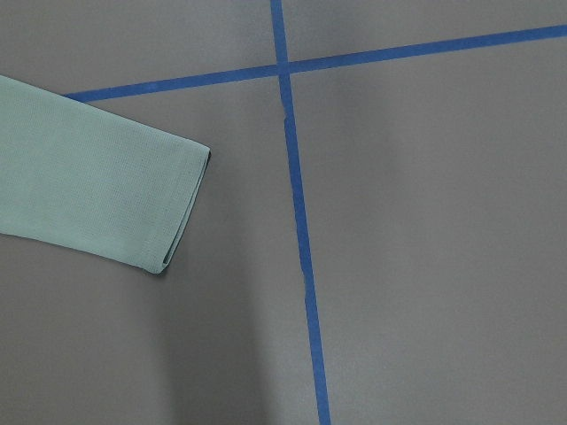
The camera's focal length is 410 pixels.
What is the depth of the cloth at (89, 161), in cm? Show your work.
True size ≈ 12.7 cm
Edges: (61, 244), (106, 113)
Size in the image = √((106 − 61)² + (244 − 113)²) = 139 px
Depth = focal length × true size / size in the image = 410 × 12.7 / 139 = 37.5 cm
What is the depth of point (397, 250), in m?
0.362
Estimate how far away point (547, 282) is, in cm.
35.5
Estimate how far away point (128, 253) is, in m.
0.369
